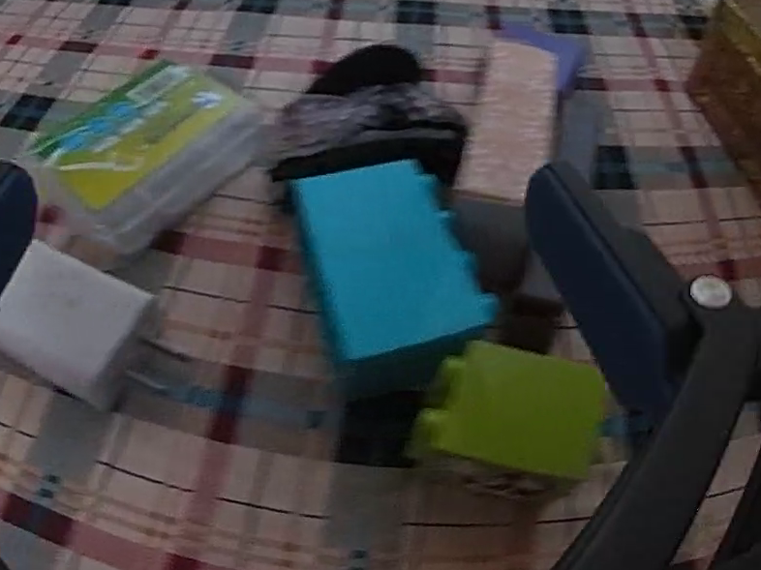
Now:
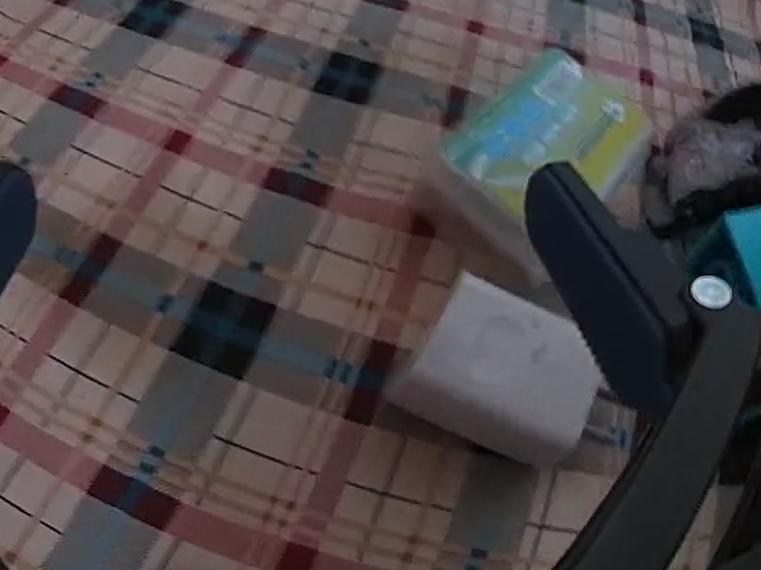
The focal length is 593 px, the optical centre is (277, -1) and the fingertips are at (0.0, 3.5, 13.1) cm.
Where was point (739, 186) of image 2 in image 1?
[343, 151]
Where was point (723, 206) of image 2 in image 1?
[310, 173]
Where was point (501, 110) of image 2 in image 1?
[91, 114]
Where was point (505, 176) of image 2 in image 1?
[74, 164]
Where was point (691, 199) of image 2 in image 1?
[283, 170]
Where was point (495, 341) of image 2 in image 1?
[38, 295]
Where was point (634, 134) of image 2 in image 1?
[223, 117]
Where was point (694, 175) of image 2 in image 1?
[286, 147]
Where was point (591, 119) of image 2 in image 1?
[178, 110]
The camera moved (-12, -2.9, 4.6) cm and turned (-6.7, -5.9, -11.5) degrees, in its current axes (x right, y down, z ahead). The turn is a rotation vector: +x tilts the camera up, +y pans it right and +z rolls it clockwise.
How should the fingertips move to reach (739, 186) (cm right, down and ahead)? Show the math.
Same point in image 1: (343, 151)
Lens distortion: too large to triangulate
Estimated depth ≈ 14.5 cm
Right of the camera ≈ 15.3 cm
Down from the camera ≈ 6.2 cm
Offset = (right, down, depth) - fingertips = (15.3, 6.2, 14.5) - (0.0, 3.5, 13.1) = (15.3, 2.7, 1.4) cm
Is that point where the fingertips would close? no
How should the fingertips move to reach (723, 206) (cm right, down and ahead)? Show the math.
Same point in image 1: (310, 173)
Lens distortion: too large to triangulate
Estimated depth ≈ 14.5 cm
Right of the camera ≈ 14.7 cm
Down from the camera ≈ 6.8 cm
Offset = (right, down, depth) - fingertips = (14.7, 6.8, 14.5) - (0.0, 3.5, 13.1) = (14.7, 3.3, 1.4) cm
Is that point where the fingertips would close? no
